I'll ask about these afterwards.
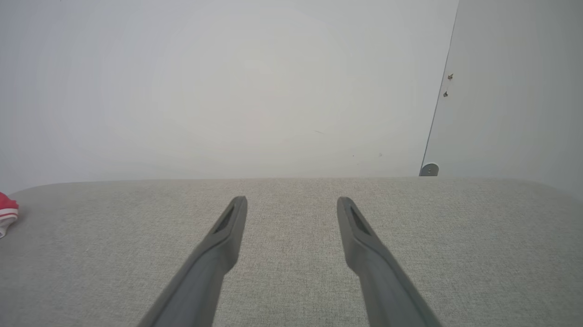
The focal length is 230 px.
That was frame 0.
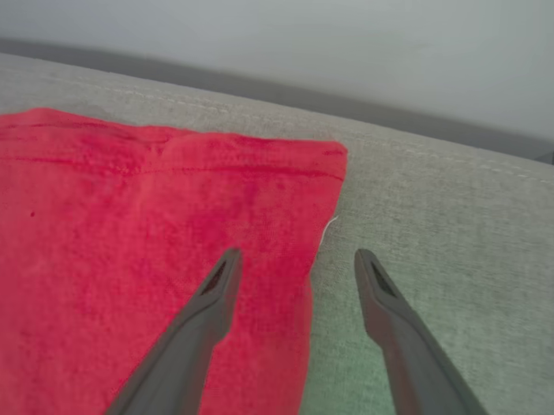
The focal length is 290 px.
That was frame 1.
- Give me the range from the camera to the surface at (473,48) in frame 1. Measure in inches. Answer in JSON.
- {"answer_in": 8.2}
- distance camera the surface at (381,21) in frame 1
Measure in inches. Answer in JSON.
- {"answer_in": 8.1}
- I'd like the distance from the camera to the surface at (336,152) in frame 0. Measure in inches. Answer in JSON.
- {"answer_in": 21.7}
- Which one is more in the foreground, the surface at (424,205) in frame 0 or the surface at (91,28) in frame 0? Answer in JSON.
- {"answer": "surface at (424,205) in frame 0"}
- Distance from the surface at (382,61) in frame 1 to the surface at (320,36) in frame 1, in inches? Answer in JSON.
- {"answer_in": 2.3}
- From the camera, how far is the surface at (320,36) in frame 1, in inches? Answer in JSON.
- {"answer_in": 9.1}
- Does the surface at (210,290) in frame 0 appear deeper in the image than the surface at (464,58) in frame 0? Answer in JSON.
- {"answer": false}
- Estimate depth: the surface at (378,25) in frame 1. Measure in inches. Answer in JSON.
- {"answer_in": 8.2}
